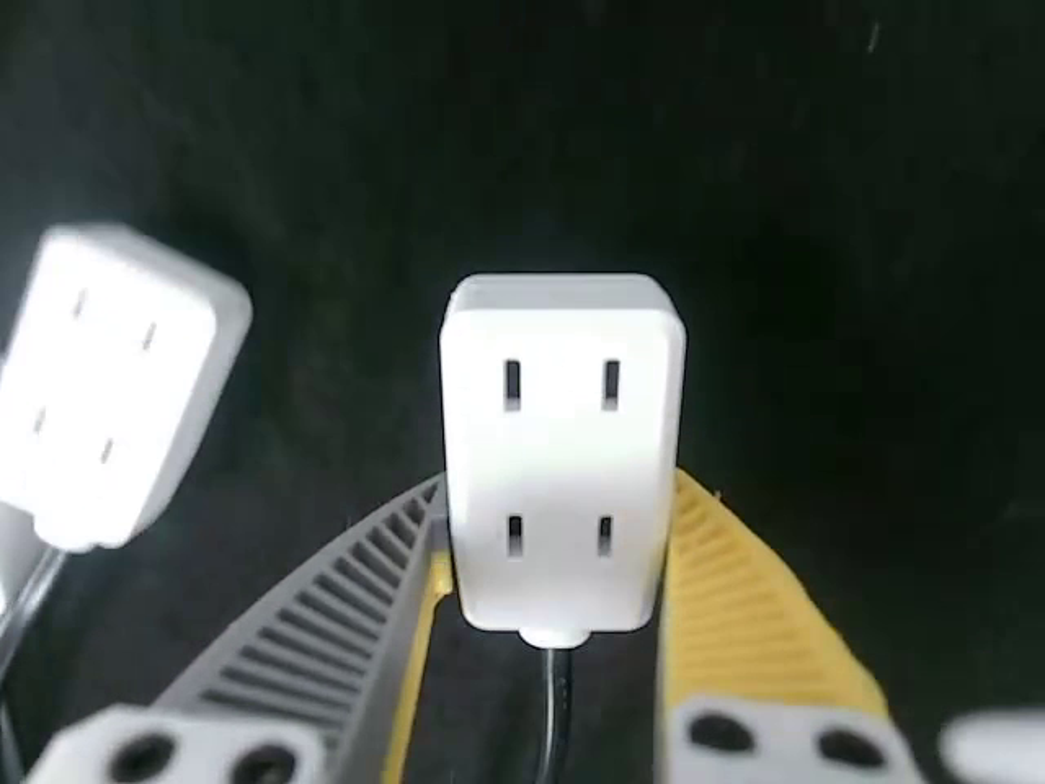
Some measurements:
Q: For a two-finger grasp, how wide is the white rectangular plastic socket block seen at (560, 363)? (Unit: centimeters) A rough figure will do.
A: roughly 3 centimeters
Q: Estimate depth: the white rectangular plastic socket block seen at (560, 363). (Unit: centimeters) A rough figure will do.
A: roughly 10 centimeters
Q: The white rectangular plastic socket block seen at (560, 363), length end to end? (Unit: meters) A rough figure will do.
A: roughly 0.06 meters
